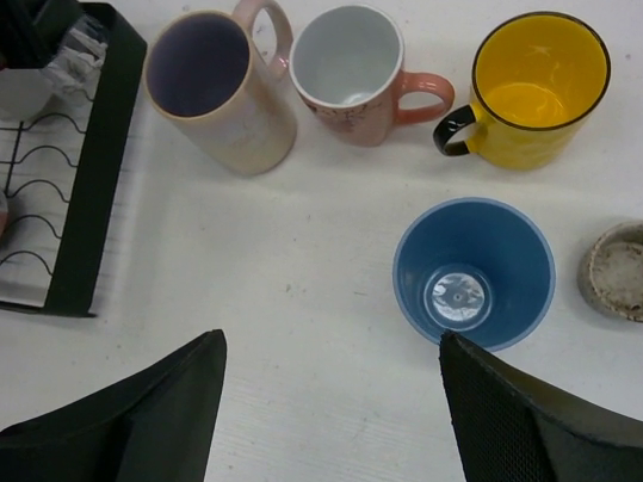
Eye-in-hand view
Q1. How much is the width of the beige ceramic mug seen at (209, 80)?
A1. 3.7 in or so.

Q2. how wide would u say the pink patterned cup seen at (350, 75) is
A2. Best guess: 4.2 in.

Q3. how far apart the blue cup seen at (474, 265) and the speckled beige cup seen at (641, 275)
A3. That's roughly 4.9 in.

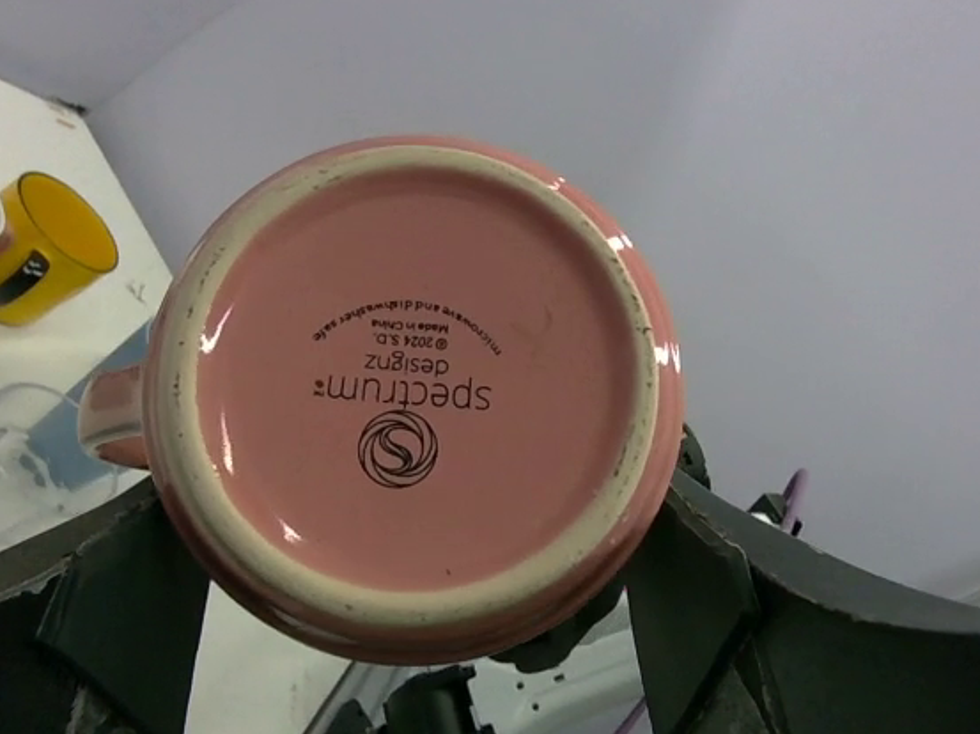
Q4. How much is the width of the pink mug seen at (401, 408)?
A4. 3.1 in or so.

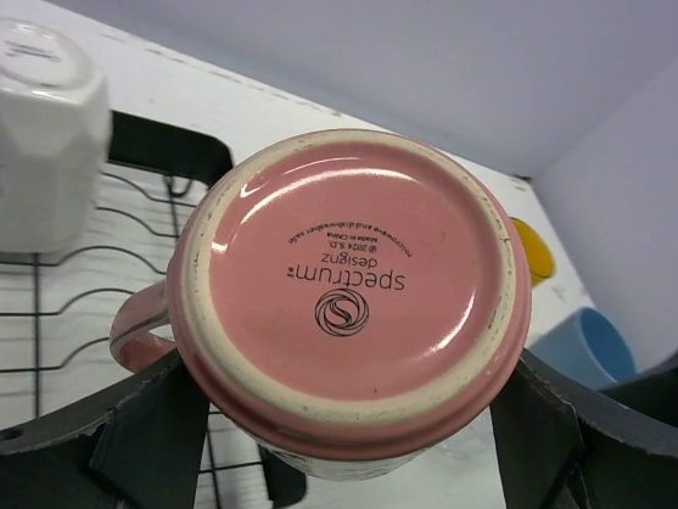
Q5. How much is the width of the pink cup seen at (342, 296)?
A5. 3.1 in or so.

